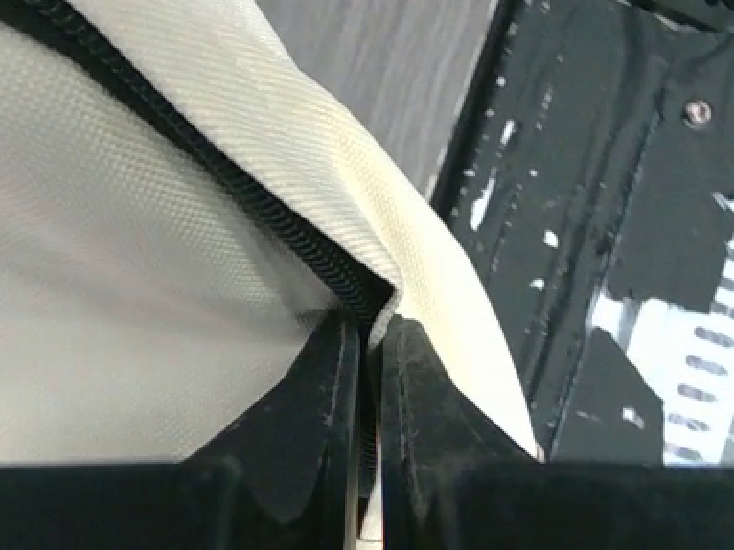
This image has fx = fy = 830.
### What depth would a depth sensor at the camera report for the black rail @ (642,152)? In inches, please. Number only.
11.8

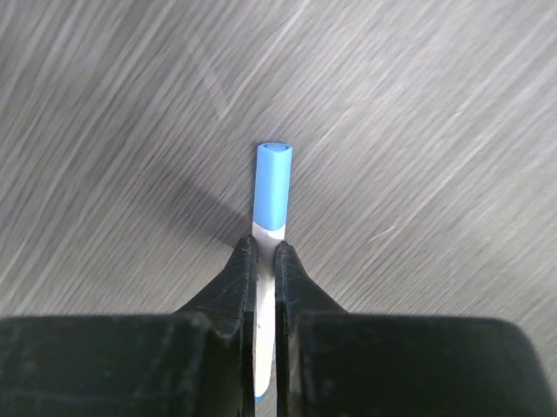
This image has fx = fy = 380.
### What depth would a depth sensor at the camera report for the counter @ (470,130)? In inches, please. Number only.
6.0

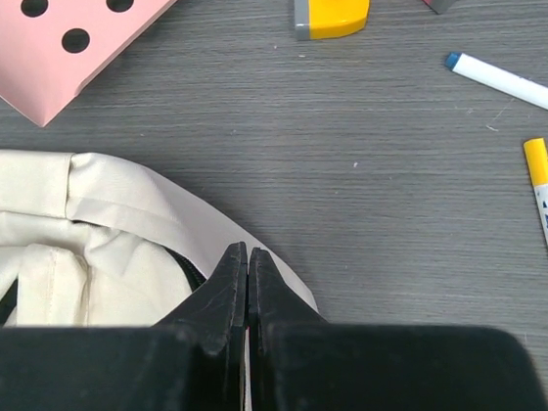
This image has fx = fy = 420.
### What depth would a depth sensor at the camera report for the blue marker @ (539,93)? In inches, please. Number only.
11.4

